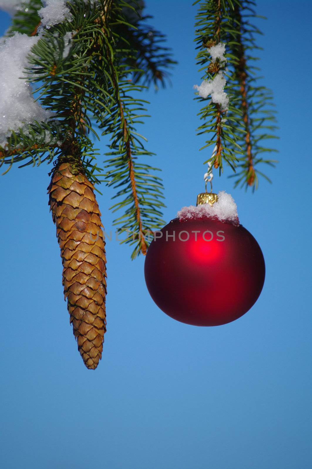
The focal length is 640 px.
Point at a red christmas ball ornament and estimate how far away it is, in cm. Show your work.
Location: (205, 264)
Edge pixels: (197, 324), (214, 194)
Apparent size = √((214 - 197)² + (324 - 194)²) = 131 px
True size ≈ 7.5 cm
Depth = focal length · true size / apparent size = 640 · 7.5 / 131 = 36.6 cm
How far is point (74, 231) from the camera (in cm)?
35.5
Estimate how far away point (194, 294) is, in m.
0.359
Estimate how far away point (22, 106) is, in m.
0.356
